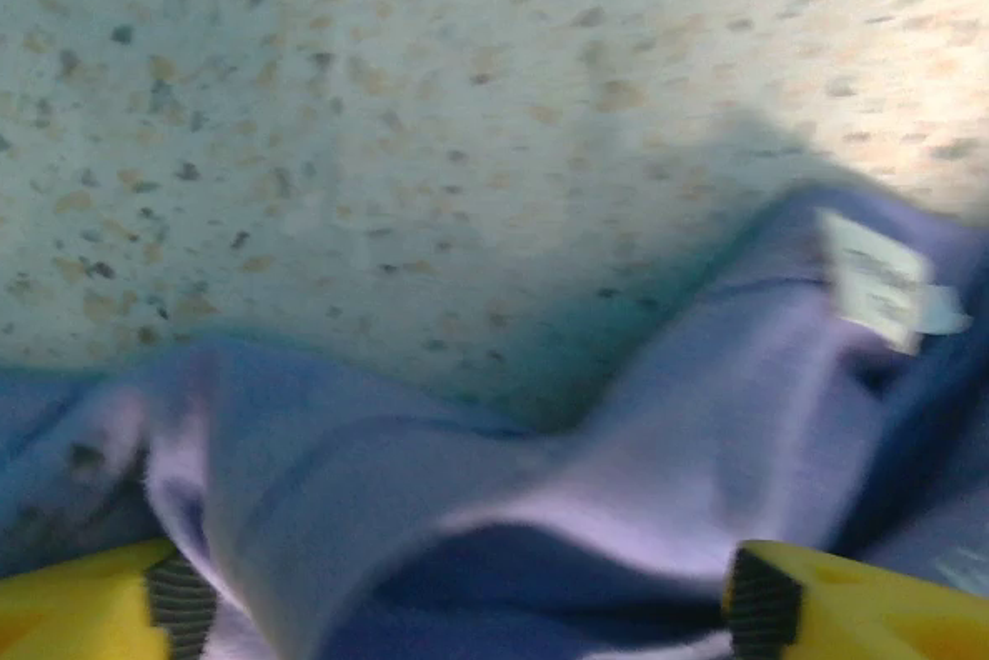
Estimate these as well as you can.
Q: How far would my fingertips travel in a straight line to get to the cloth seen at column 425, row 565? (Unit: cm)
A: 0.6
